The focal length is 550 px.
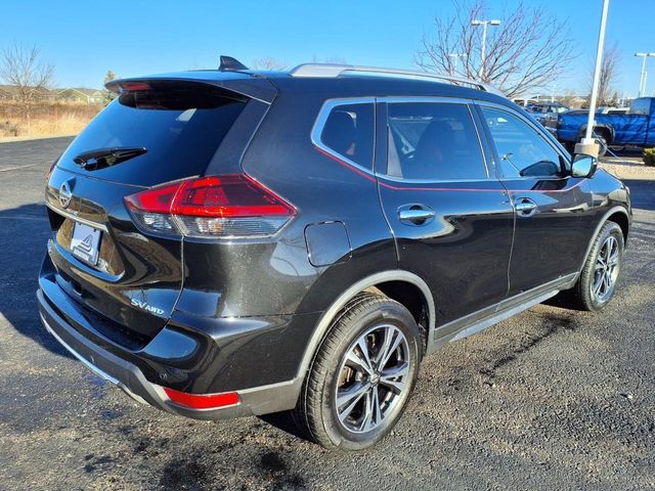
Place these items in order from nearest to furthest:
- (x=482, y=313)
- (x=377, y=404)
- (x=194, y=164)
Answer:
(x=194, y=164) < (x=377, y=404) < (x=482, y=313)

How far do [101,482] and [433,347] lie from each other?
5.97ft

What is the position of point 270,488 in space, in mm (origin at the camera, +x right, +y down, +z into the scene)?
(-256, 1094, 2469)

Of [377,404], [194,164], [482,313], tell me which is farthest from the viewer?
[482,313]

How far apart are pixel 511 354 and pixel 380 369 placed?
1529mm

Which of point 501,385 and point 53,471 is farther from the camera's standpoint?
point 501,385

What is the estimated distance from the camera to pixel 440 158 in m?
3.16

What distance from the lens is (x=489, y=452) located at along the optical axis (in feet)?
9.05

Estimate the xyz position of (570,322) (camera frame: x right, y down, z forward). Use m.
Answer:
(2.00, 0.63, 4.51)

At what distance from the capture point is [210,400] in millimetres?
2219

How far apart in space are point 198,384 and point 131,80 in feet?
5.11

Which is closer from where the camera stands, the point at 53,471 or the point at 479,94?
the point at 53,471

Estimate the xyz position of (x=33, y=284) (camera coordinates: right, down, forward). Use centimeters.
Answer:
(-263, 35, 491)

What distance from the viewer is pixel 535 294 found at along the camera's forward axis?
391 cm

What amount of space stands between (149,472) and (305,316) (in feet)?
3.53

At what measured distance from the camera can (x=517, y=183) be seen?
357 centimetres

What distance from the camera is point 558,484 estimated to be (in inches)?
99.7

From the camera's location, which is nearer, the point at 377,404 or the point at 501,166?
the point at 377,404

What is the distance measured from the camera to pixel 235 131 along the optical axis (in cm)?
227

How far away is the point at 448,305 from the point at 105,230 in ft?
6.05

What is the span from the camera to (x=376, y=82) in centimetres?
285

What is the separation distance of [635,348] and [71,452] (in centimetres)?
376

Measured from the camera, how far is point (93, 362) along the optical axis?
2490 millimetres
